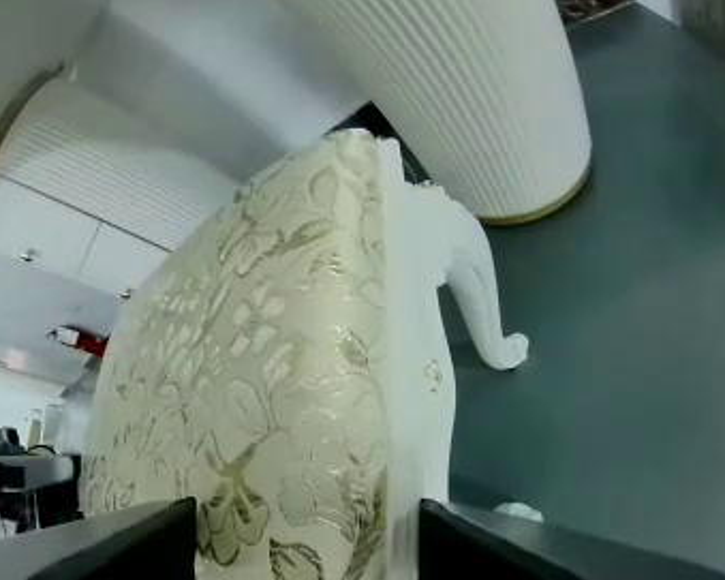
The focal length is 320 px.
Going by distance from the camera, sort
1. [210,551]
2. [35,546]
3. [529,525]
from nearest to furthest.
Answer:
[35,546]
[529,525]
[210,551]

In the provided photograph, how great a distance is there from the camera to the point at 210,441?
0.091 meters

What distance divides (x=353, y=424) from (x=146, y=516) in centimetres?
5.8

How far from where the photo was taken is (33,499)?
0.522ft

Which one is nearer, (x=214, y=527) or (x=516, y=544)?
(x=516, y=544)

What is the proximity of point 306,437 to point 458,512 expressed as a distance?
0.044m

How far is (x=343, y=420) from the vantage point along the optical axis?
84 mm

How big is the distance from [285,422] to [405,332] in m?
0.048

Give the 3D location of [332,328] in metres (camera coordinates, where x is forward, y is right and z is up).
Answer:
(0.097, -0.009, -0.012)

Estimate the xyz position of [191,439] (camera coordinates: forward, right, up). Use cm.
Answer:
(9.5, -6.0, -5.2)

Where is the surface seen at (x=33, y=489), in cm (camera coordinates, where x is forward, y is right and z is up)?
(15.6, -28.4, -16.2)

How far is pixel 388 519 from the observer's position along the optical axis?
0.072m

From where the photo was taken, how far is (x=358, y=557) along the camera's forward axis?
0.066 m

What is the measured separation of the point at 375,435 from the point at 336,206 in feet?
0.278

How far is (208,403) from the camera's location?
0.098 meters

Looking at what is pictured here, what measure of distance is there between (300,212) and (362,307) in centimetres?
4.8

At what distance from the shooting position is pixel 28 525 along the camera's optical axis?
15.0 centimetres

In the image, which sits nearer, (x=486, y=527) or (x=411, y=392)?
(x=486, y=527)

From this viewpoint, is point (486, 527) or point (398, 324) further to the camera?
point (398, 324)

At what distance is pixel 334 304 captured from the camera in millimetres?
101

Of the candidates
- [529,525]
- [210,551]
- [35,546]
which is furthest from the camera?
[210,551]

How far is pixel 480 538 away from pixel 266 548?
0.199ft

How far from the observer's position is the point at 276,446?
0.270ft
